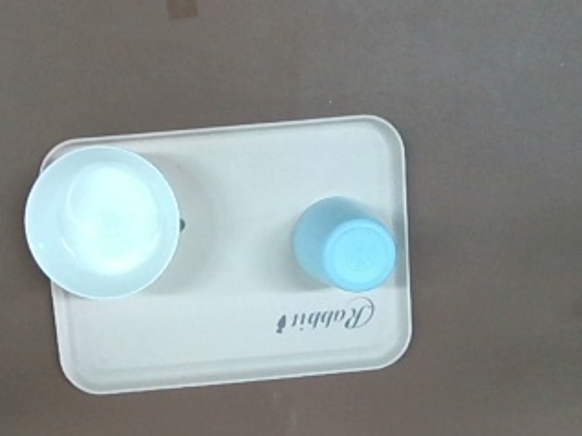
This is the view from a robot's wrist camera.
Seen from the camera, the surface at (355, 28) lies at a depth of 60.6 cm.
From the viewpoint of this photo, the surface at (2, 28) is 55.7 cm away.
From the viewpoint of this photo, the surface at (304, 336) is 62.5 cm away.
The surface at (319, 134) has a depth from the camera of 60.9 cm.
